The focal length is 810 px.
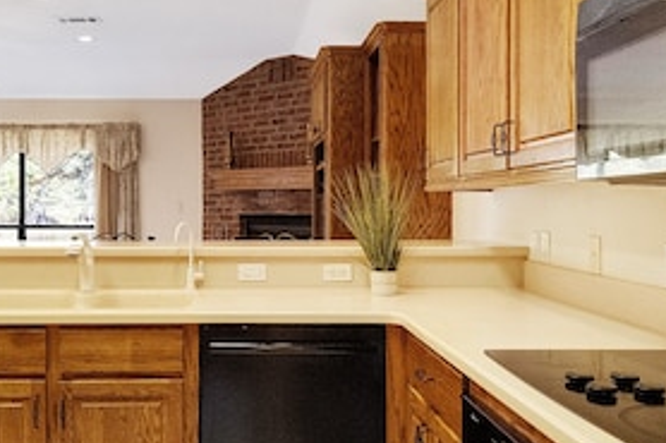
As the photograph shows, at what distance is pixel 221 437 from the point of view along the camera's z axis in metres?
2.37

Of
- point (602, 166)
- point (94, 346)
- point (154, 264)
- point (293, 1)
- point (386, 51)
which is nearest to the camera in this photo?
point (602, 166)

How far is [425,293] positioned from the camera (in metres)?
2.90

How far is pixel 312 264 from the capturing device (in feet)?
10.00

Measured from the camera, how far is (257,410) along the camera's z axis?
7.81ft

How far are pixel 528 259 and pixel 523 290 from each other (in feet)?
0.38

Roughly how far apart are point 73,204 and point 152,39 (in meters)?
2.83

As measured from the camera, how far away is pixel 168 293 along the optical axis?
2.97 m

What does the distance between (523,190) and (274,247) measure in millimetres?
946

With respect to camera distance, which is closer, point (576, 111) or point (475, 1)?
point (576, 111)

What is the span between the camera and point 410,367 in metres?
2.35

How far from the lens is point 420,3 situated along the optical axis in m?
4.36

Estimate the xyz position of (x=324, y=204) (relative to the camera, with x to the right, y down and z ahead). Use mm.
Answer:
(-70, -107, 5453)

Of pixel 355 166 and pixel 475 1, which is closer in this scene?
pixel 475 1

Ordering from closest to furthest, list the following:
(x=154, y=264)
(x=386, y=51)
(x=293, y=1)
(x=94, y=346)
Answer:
(x=94, y=346) → (x=154, y=264) → (x=386, y=51) → (x=293, y=1)

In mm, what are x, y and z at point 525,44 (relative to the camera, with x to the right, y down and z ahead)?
(485, -451, 2172)

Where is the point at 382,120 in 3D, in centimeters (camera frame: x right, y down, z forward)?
(25, -54, 450)

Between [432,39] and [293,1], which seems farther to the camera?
[293,1]

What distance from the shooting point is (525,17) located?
2.16 meters

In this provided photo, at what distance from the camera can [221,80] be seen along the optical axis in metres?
7.81

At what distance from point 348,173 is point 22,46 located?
3265 millimetres

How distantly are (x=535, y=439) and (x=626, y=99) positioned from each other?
2.07 feet

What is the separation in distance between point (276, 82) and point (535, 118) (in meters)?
5.46
